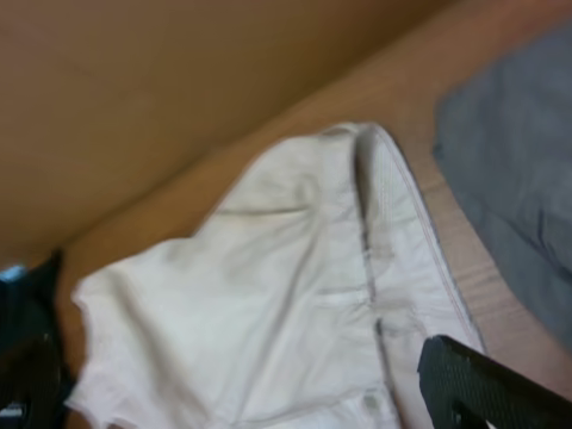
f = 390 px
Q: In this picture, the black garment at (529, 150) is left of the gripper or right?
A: Should be right.
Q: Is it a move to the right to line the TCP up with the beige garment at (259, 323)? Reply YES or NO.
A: YES
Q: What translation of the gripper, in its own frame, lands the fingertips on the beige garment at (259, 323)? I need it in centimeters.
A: It's 2.2 cm right, 23.6 cm down and 28.8 cm forward in the gripper's frame.
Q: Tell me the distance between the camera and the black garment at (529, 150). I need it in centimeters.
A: Roughly 26.3 cm from the viewpoint.
